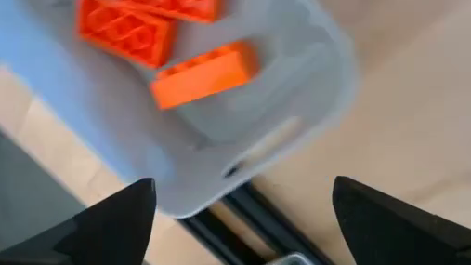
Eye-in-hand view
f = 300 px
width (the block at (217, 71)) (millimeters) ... 24
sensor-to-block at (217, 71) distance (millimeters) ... 181
